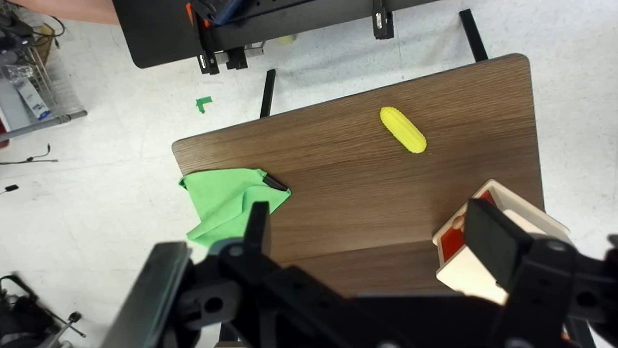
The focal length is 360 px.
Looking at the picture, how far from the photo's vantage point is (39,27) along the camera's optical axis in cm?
147.7

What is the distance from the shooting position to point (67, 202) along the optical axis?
6.101ft

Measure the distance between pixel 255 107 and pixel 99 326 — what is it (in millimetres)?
1814

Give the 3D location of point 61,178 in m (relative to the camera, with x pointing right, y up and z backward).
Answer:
(-1.236, -0.023, -1.803)

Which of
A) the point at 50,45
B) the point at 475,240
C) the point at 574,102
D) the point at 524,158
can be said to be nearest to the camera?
the point at 475,240

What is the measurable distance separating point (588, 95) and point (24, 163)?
2415mm

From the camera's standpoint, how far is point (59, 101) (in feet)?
5.295

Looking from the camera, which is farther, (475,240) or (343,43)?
(343,43)

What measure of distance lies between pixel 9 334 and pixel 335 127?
2657 mm

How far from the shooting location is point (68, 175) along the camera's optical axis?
5.842 feet

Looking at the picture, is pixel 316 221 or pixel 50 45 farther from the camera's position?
pixel 50 45

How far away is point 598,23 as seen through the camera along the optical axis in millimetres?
1017

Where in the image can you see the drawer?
[452,242]

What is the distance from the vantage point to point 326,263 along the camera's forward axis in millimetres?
742

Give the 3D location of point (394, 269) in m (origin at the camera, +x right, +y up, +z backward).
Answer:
(0.166, -0.185, -0.699)

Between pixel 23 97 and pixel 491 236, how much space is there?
1864 millimetres

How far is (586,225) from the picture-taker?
124.6 cm

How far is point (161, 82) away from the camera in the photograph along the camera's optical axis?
4.714ft
